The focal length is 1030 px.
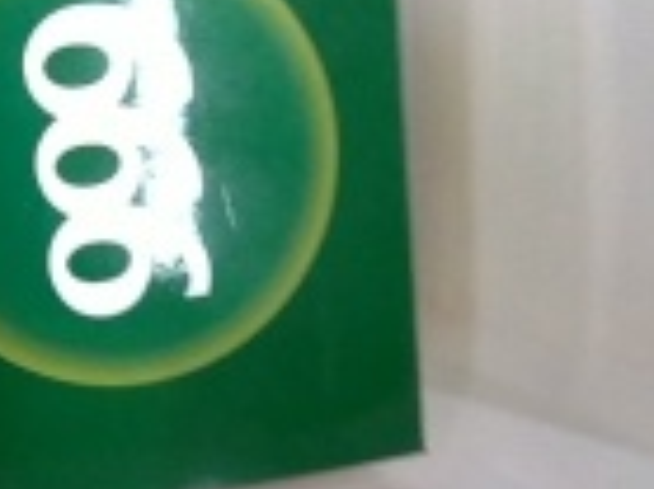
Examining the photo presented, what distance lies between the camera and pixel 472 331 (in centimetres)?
23.1

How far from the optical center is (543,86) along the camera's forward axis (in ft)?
0.755

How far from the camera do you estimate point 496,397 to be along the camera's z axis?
234 mm

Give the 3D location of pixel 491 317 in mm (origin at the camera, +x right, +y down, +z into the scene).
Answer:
(33, 16, 232)

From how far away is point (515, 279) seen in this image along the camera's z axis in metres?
0.233

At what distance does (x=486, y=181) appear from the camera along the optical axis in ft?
0.748

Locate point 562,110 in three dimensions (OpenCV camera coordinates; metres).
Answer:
(0.046, -0.027, 0.232)

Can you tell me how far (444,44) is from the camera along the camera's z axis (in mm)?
222

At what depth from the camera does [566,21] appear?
0.230 metres

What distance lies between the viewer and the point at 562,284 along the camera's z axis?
236 mm

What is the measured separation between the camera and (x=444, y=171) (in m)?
0.224
